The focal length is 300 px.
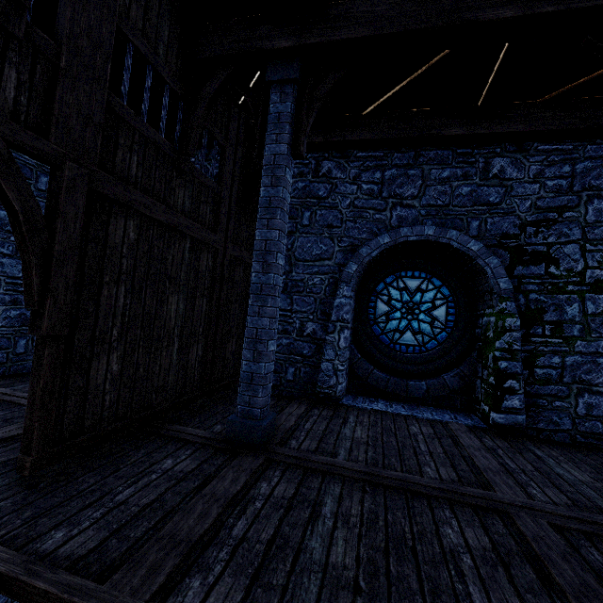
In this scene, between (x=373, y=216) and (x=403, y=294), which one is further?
(x=403, y=294)

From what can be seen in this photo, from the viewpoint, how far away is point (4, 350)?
6133 millimetres

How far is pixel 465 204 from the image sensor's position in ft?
20.3

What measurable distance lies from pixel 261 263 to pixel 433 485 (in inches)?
135

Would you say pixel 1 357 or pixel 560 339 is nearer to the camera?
pixel 560 339

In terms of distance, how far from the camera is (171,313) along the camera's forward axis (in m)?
4.56

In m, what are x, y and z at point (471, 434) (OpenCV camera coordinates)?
(2.99, 2.35, 5.30)

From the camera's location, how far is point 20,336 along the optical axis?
6.39m

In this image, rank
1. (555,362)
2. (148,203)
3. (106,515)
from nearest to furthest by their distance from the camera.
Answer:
(106,515), (148,203), (555,362)

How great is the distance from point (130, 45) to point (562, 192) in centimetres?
742

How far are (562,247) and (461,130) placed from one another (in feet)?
9.58

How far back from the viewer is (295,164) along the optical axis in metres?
7.16

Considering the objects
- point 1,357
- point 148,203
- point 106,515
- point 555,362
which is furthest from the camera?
point 1,357

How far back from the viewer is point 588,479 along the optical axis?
13.4ft

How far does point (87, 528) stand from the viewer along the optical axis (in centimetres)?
239

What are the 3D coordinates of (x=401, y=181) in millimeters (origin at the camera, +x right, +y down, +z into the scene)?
(2172, -2601, 6527)

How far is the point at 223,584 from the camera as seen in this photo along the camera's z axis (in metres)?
2.02

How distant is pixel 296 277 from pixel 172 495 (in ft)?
15.9

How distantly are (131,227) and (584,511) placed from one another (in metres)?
6.13

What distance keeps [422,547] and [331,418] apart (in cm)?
306

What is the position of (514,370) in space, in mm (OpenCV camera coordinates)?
(3923, 1273, 5543)

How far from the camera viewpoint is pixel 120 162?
3508 mm
